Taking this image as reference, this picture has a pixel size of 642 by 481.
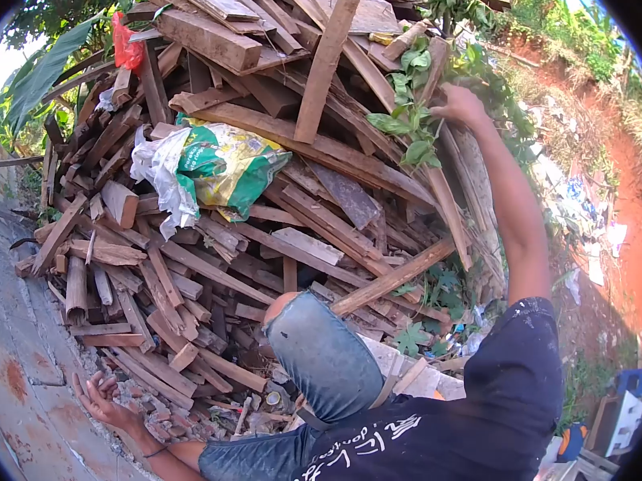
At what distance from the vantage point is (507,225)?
289mm

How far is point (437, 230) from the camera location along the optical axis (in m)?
1.253

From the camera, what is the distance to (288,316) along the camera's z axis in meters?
0.315

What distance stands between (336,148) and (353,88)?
0.209 meters

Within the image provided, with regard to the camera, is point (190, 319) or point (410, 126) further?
point (190, 319)

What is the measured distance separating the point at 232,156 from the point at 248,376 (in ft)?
2.648

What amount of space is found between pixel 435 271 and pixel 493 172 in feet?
2.490

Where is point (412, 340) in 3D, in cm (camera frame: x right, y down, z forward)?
(37.0, 39.9, 87.9)

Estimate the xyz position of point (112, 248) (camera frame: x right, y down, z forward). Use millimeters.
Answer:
(-800, 22, 695)

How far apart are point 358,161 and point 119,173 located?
0.984 meters

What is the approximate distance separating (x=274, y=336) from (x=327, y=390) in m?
0.142

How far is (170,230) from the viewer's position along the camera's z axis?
62.3 centimetres

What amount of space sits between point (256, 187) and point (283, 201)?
0.171 m

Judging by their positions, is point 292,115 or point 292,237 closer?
point 292,115

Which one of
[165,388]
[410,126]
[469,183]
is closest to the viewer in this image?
[410,126]

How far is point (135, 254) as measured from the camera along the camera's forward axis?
0.701 metres

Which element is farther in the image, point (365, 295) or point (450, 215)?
point (365, 295)

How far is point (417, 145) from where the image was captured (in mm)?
555

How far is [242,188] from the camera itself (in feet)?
2.085

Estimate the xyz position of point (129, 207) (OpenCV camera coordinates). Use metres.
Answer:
(-0.565, -0.104, 0.563)

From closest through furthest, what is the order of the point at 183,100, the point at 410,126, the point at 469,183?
the point at 410,126 → the point at 183,100 → the point at 469,183

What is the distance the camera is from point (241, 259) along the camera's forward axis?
1179mm

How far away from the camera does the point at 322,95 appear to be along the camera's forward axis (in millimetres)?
569
